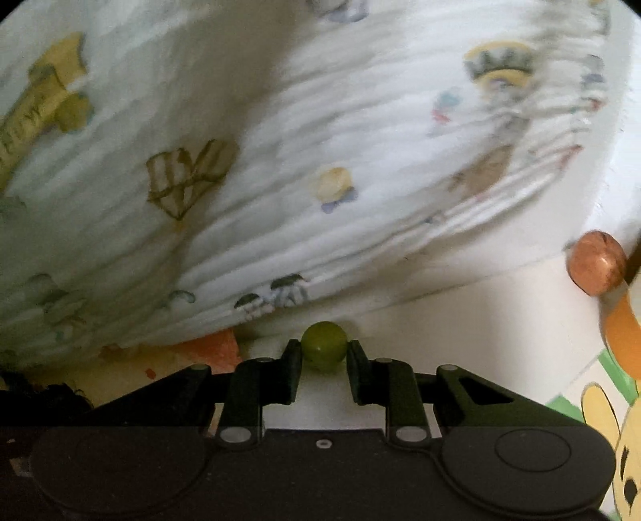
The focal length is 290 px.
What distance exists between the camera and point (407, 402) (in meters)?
0.069

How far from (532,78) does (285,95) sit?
10.1cm

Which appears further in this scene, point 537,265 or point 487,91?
point 537,265

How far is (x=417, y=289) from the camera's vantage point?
20.4 cm

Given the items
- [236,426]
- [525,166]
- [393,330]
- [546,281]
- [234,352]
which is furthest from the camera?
[546,281]

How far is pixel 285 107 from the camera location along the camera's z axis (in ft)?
0.287

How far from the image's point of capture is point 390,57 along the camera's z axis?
3.14 inches

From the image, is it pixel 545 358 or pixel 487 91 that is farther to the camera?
pixel 545 358

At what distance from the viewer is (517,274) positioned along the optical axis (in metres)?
0.224

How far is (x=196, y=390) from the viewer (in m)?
0.073

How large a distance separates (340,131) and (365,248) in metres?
0.051

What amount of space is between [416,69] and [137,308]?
0.481ft

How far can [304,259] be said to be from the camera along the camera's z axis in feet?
0.414

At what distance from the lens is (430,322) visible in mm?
192

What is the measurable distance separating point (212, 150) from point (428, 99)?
75 millimetres

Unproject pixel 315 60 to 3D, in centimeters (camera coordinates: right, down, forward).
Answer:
(-0.3, -7.0, 7.9)

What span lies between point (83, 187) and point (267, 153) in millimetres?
64

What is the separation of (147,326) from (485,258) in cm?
23.0

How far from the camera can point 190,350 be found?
0.160 meters

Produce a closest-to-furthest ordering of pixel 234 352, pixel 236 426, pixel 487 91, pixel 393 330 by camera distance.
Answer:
pixel 236 426
pixel 487 91
pixel 234 352
pixel 393 330

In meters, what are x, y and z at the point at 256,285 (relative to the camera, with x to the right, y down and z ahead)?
(-0.029, 0.004, 0.129)

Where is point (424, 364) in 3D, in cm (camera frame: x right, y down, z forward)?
(6.2, 5.4, 17.1)

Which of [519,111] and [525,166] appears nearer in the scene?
[519,111]
